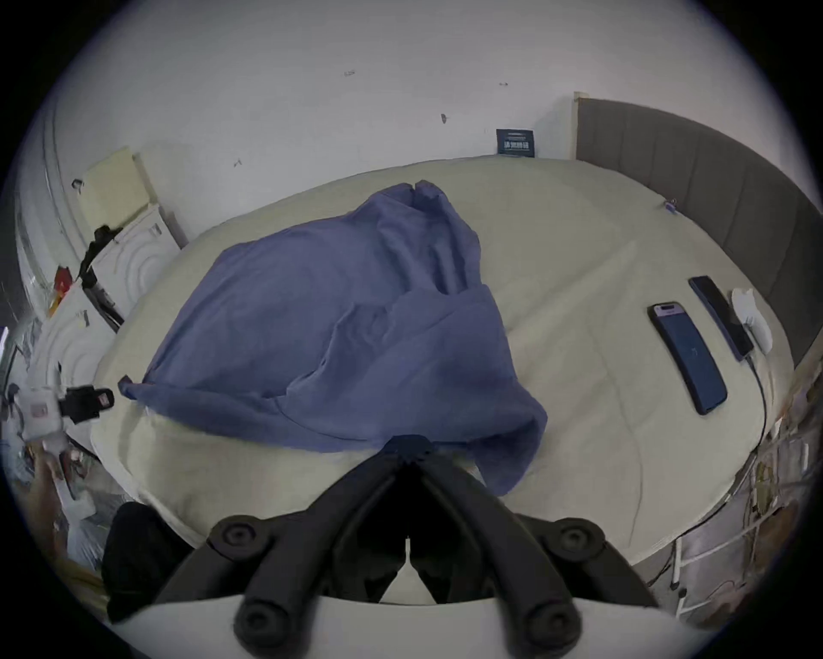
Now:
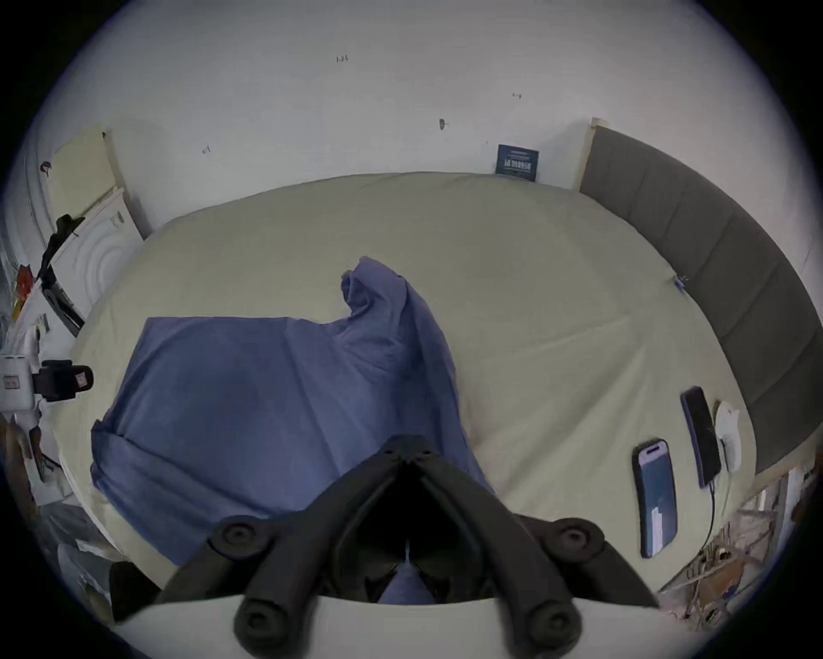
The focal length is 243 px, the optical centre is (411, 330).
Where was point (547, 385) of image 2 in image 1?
[549, 258]
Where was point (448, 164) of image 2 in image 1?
[454, 152]
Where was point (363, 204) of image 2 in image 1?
[384, 184]
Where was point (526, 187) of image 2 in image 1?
[526, 161]
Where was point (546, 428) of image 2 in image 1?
[554, 283]
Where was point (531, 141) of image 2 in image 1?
[524, 123]
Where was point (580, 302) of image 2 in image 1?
[571, 216]
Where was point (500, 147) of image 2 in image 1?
[498, 131]
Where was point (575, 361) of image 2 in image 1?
[572, 246]
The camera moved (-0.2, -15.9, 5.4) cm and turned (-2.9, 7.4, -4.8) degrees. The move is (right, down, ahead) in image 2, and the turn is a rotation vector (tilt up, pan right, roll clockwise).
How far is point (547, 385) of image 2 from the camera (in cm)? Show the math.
Match in image 1: (549, 258)
Lens distortion: too large to triangulate
Depth by eye ~ 24.7 cm
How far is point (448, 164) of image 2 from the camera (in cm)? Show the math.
Match in image 1: (454, 152)
Lens distortion: too large to triangulate
Depth by eye ~ 78.6 cm
